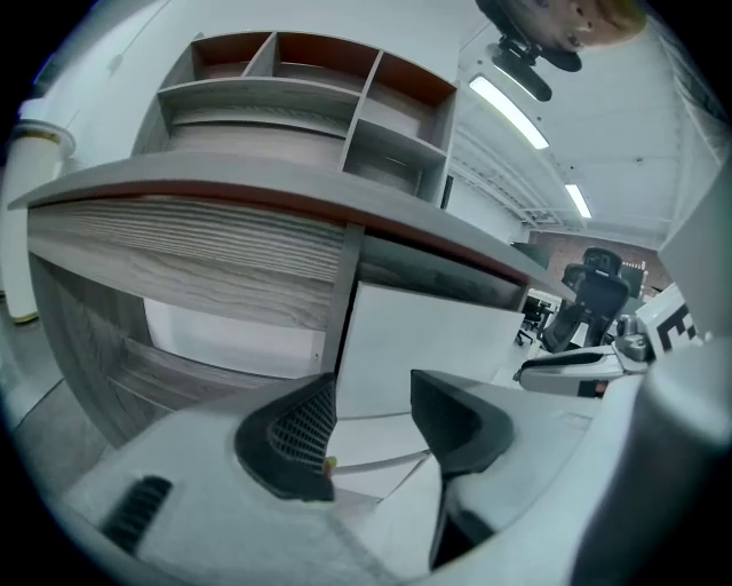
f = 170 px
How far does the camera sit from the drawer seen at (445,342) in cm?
The drawer seen at (445,342) sits about 13.5cm away.
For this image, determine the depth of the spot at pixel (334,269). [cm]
Approximately 10.3cm.
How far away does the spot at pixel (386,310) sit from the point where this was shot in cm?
11.1cm, roughly.
